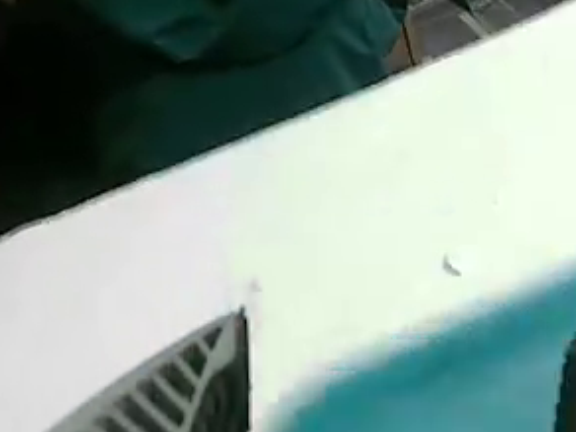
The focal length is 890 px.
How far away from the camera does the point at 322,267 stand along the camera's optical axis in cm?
40.9

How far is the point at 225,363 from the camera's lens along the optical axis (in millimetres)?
117

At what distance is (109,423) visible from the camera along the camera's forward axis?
100 millimetres

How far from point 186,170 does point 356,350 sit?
0.481ft

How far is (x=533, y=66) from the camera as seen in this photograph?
45.8 cm

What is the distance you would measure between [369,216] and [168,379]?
12.45 inches

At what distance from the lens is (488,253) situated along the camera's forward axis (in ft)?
1.288

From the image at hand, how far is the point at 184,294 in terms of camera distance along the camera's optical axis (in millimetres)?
419

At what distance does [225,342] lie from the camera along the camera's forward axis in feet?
0.395

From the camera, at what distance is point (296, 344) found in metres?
0.388

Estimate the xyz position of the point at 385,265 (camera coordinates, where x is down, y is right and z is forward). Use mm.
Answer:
(22, 43, 402)

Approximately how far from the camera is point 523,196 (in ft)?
1.336

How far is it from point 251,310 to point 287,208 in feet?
0.191

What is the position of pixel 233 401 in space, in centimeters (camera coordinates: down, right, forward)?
(2.4, -0.7, 11.9)

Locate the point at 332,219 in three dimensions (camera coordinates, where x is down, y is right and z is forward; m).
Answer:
(0.002, 0.021, 0.425)

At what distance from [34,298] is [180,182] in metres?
0.092
